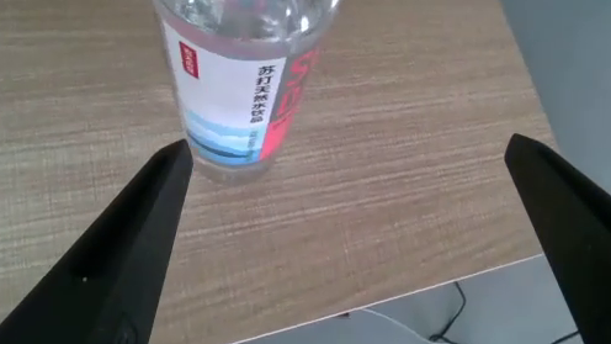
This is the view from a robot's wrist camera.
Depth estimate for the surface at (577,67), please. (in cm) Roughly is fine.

143 cm

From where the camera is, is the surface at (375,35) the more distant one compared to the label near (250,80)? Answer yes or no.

Yes

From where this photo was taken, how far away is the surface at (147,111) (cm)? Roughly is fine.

25 cm

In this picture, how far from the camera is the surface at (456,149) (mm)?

292 mm

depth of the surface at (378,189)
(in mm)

271 mm

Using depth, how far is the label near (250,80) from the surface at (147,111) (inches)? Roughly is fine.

6 in

